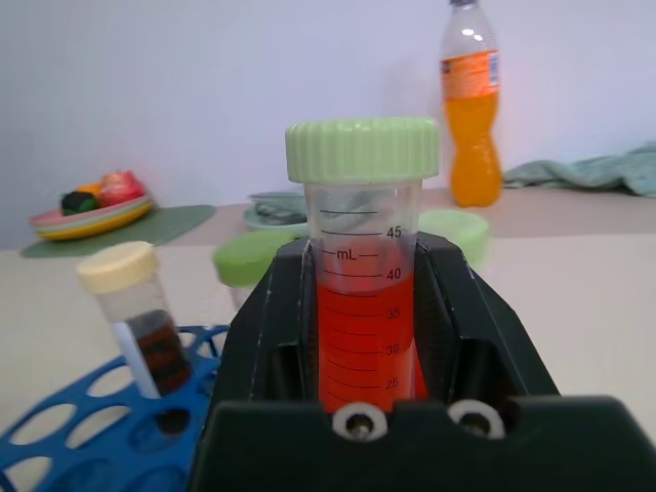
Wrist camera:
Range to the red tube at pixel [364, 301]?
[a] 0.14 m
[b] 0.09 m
[b]
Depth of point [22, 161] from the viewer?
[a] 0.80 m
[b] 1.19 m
[a]
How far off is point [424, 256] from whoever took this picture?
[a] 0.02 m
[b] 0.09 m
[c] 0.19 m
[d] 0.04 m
[b]
